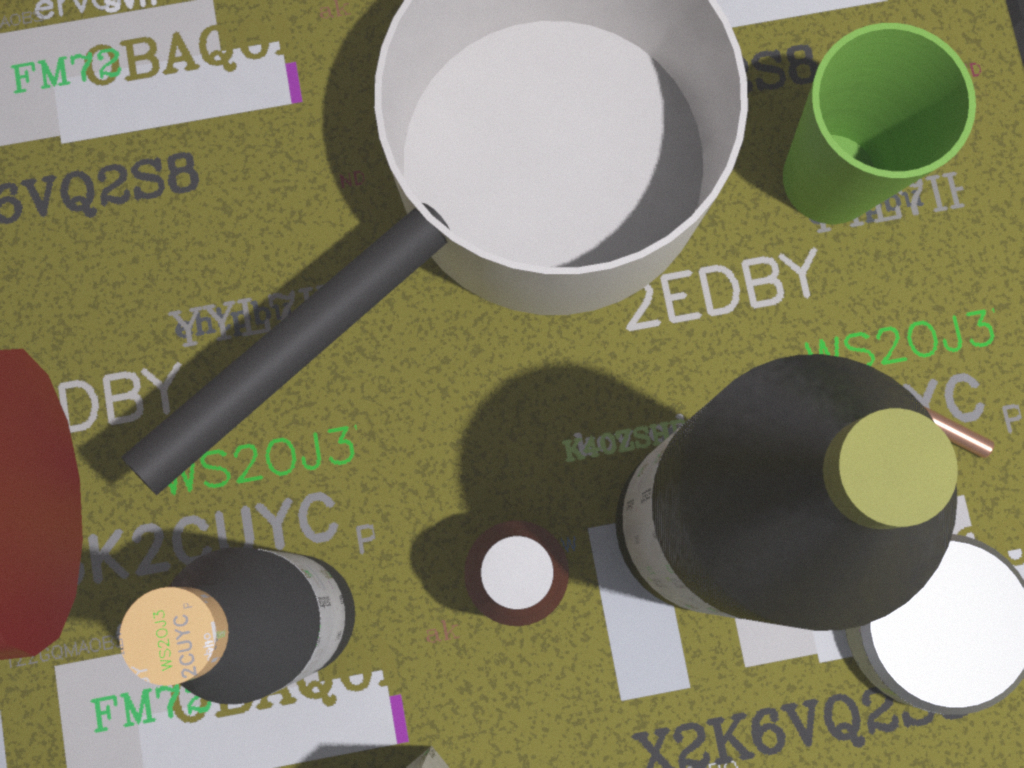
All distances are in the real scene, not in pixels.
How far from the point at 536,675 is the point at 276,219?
10.70 inches

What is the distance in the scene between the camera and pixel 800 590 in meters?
0.358

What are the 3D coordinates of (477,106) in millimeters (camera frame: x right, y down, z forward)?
(-18, -148, 643)

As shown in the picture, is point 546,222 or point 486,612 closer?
point 486,612

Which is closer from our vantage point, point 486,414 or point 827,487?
point 827,487

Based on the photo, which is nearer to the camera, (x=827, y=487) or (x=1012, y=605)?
(x=827, y=487)

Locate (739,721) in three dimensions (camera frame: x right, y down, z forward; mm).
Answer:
(113, 167, 597)

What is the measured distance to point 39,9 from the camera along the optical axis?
65.5 cm

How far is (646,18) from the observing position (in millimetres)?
618

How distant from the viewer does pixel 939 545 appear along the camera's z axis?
1.209 feet

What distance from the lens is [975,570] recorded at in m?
0.575

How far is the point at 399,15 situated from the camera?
1.820 ft

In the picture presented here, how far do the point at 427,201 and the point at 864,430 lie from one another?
1.215ft

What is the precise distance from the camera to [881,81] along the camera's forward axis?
23.01 inches

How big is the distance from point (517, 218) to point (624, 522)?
6.84 inches

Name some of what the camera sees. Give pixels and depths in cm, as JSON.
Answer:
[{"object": "pot", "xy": [513, 174], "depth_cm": 63.7}]

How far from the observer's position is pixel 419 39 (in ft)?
1.948

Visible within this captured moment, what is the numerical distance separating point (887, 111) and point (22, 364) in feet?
1.389
